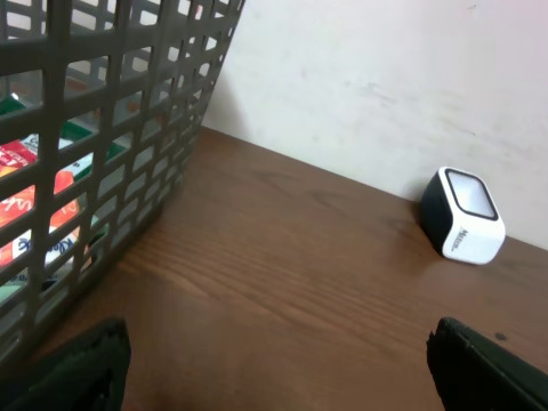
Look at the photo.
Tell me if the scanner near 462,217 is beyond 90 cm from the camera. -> no
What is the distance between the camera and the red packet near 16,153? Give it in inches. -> 11.7 in
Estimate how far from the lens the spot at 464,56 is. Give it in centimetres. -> 52.0 cm
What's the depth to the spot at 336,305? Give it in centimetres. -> 36.2 cm
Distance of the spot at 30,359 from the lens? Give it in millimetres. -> 235 mm
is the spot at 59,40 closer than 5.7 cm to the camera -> no
